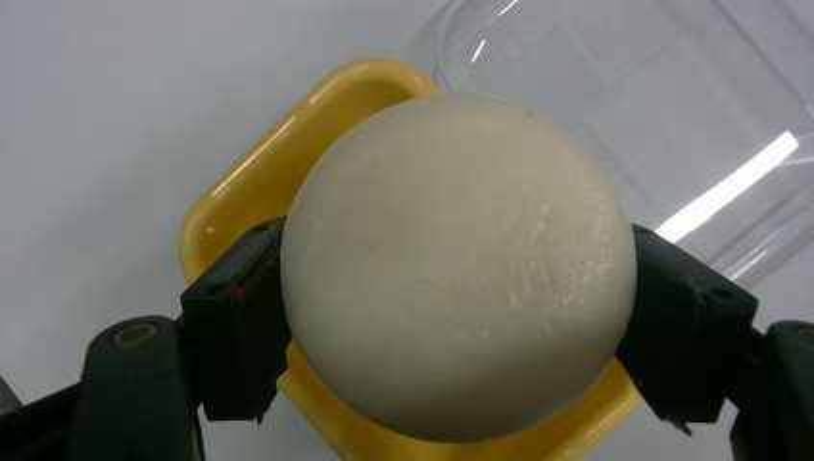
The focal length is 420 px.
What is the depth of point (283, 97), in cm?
15.8
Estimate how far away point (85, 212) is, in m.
0.165
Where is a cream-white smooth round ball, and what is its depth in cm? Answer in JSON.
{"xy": [459, 254], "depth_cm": 6.7}
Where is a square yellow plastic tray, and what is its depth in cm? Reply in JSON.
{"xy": [250, 196], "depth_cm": 13.2}
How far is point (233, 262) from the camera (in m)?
0.077
